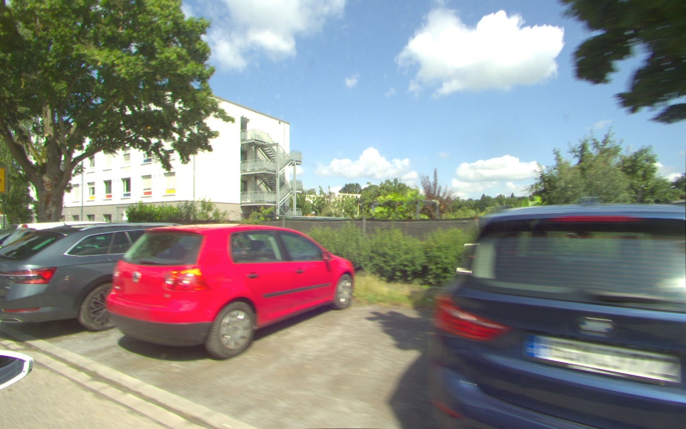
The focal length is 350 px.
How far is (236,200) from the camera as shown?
32828mm

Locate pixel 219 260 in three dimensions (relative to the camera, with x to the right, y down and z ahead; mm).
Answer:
(-1397, 429, 3972)

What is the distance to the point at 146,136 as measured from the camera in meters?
11.5

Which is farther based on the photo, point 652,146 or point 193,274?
point 652,146

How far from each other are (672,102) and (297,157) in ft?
108

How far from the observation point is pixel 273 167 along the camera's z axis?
3240 centimetres

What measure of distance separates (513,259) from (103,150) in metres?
12.1

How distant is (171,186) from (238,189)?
5.82 metres

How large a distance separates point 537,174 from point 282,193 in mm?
22881

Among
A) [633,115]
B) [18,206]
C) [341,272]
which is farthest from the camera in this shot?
[18,206]

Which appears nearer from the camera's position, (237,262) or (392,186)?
(237,262)

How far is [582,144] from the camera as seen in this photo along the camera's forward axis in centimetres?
1594

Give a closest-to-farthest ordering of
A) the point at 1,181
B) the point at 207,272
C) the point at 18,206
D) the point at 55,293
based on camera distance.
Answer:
the point at 207,272
the point at 55,293
the point at 1,181
the point at 18,206

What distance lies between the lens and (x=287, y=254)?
492 cm

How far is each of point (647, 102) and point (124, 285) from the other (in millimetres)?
5920

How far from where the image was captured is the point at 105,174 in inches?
1381

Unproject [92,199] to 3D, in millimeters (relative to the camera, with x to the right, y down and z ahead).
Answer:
(-26043, -2128, 36419)

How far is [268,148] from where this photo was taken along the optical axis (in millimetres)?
34351

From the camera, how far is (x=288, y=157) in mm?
34028

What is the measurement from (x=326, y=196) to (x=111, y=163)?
23539 mm

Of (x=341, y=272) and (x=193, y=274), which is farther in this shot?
(x=341, y=272)

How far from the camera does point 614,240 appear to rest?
5.62ft

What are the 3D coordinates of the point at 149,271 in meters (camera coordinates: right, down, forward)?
(-2.08, 0.52, 3.77)
